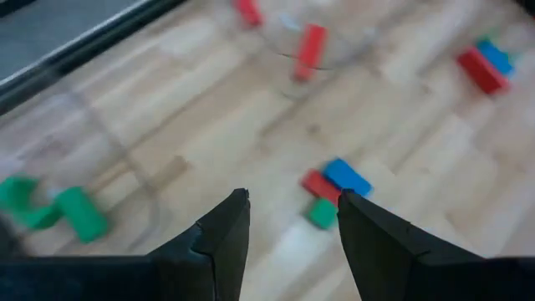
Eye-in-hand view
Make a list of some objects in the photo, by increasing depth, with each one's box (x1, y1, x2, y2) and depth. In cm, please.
1. green block: [54, 187, 108, 242]; 29.6 cm
2. green block: [0, 176, 62, 229]; 29.7 cm
3. green block: [308, 198, 338, 229]; 33.4 cm
4. clear plastic container: [0, 64, 161, 255]; 34.1 cm
5. blue block: [323, 158, 373, 196]; 34.9 cm
6. red block: [302, 170, 341, 206]; 35.5 cm
7. red block: [294, 24, 328, 81]; 39.6 cm
8. blue block: [476, 39, 514, 77]; 42.4 cm
9. red block: [457, 47, 510, 94]; 42.7 cm
10. clear plastic container: [213, 0, 412, 100]; 44.0 cm

